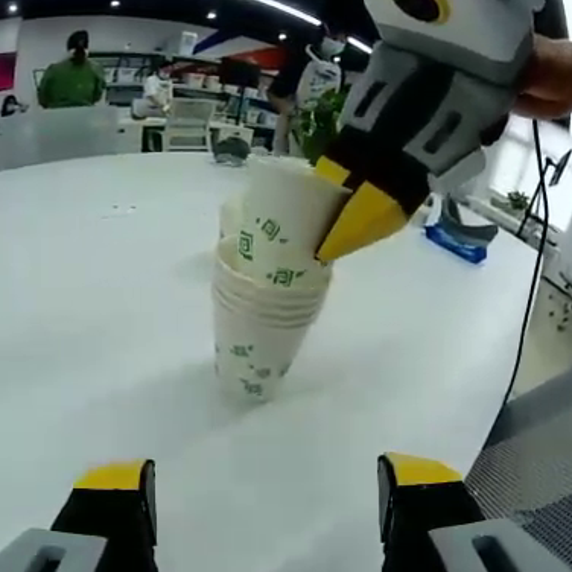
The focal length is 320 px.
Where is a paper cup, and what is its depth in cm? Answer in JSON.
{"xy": [291, 206], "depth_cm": 14.9}
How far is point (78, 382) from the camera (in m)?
0.216
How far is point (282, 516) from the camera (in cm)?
16.8
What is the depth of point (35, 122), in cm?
72.5
